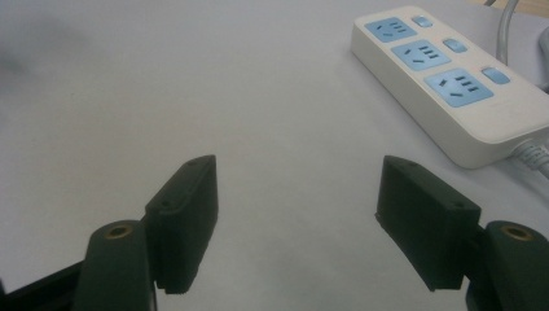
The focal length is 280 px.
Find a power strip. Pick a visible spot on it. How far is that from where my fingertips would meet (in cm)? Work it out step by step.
Where the fingertips would meet: at (296, 171), depth ≈ 11.2 cm
Power strip: at (477, 106), depth ≈ 18.4 cm
Forward = object depth - fingertip depth = 18.4 - 11.2 = 7.2 cm
Right of the fingertips ≈ 12.5 cm
Down from the fingertips ≈ -3.8 cm
Straight-line distance = √(forward² + right² + down²) = √(7.2² + 12.5² + (-3.8)²) = 14.9 cm
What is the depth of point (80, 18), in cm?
36.2
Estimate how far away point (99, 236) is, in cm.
6.3
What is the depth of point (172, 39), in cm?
31.7
